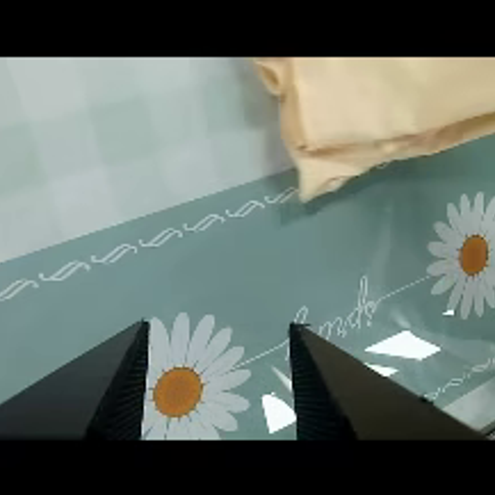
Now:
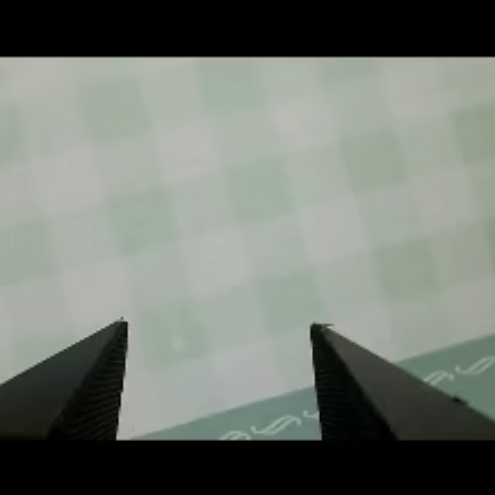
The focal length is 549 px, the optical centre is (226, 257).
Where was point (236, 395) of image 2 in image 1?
[69, 222]
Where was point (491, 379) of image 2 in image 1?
[292, 202]
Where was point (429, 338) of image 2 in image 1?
[244, 167]
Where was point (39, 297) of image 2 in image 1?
out of view
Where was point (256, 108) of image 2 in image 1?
out of view
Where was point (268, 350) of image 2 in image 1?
[99, 176]
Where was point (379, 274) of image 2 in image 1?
[201, 107]
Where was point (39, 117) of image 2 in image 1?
out of view
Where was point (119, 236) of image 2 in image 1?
out of view
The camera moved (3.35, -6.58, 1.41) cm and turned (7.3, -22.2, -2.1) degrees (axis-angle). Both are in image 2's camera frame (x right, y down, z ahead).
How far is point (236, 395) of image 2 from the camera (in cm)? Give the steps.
Same point in image 1: (69, 222)
Lens distortion: small
Without the rotation = (69, 222) rotated by (-7.3, 22.2, 2.1) degrees = (286, 291)
Parallax in y = 291 - 395 = -104 px
Pixels from centre = 291 - 257 = 34 px
Depth = (focal length · move down - pixels from centre · move ahead) / parallax = (549 · (-6.58) - 34 · 1.41) / (-104) = (-3612.42 - 47.94) / (-104) = -3660.36 / (-104) = 35.2 cm
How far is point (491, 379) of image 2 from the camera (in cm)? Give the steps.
Same point in image 1: (292, 202)
Lens distortion: small
Without the rotation = (292, 202) rotated by (-7.3, 22.2, 2.1) degrees = (531, 277)
Parallax in y = 277 - 379 = -102 px
Pixels from centre = 277 - 257 = 20 px
Depth = (focal length · move down - pixels from centre · move ahead) / parallax = (549 · (-6.58) - 20 · 1.41) / (-102) = (-3612.42 - 28.2) / (-102) = -3640.62 / (-102) = 35.7 cm
